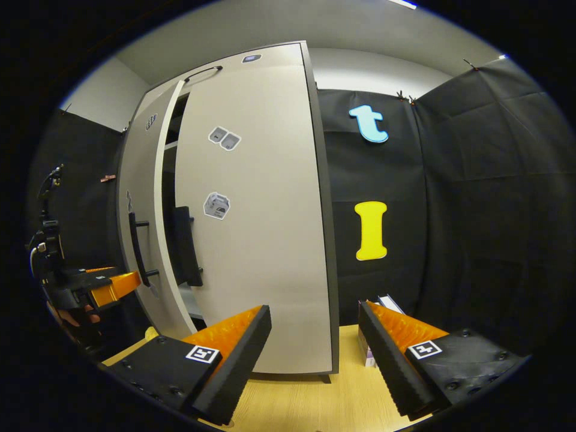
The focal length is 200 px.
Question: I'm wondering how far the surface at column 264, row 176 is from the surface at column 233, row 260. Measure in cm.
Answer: 15.2 cm

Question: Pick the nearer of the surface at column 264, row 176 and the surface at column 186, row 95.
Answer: the surface at column 264, row 176

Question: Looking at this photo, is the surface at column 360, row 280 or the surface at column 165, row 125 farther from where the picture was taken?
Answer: the surface at column 360, row 280

